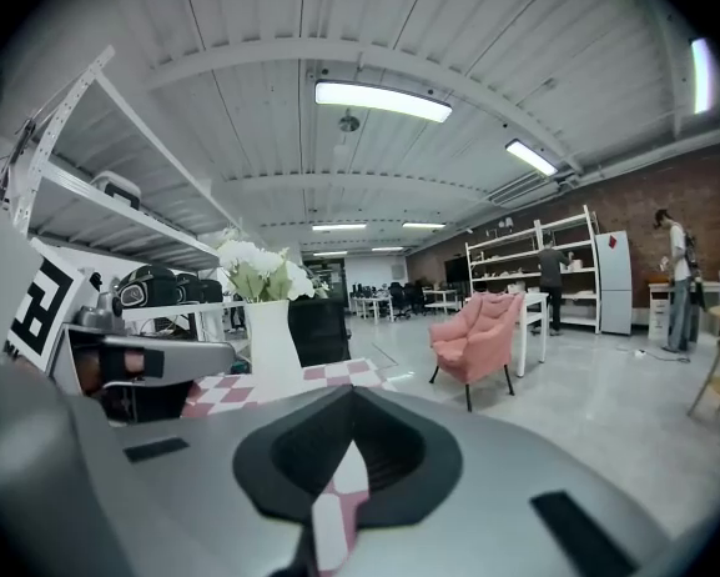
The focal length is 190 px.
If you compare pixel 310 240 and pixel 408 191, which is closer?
pixel 408 191

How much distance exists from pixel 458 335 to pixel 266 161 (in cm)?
318.3

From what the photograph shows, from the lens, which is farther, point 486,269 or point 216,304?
point 486,269

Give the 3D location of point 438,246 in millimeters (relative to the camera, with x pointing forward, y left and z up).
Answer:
(5451, -2387, 1282)

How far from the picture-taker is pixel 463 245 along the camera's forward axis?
15.875 feet

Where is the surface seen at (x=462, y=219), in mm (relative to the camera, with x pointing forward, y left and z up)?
(4706, -2818, 1926)

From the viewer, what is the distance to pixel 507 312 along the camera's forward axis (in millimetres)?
1327

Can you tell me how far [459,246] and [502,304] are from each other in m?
4.012

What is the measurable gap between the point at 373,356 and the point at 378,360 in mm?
178

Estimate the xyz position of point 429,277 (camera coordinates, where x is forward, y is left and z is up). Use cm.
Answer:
(564.9, -216.3, 33.7)

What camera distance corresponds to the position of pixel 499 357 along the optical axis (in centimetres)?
124.1

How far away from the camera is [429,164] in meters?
2.666

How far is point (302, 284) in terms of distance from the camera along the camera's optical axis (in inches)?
11.71

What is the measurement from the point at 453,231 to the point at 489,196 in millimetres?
1524

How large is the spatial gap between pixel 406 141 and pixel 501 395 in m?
3.073

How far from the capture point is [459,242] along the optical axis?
16.158 feet

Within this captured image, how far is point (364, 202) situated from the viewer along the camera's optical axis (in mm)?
3920

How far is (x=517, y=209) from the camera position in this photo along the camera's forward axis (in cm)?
353.1

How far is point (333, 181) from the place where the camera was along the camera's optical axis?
110.11 inches

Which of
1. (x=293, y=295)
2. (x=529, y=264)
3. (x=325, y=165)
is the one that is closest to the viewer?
(x=293, y=295)

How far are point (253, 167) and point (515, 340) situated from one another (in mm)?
4673

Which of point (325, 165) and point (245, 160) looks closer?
point (245, 160)

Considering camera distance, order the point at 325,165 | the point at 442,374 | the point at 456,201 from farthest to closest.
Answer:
the point at 456,201, the point at 325,165, the point at 442,374
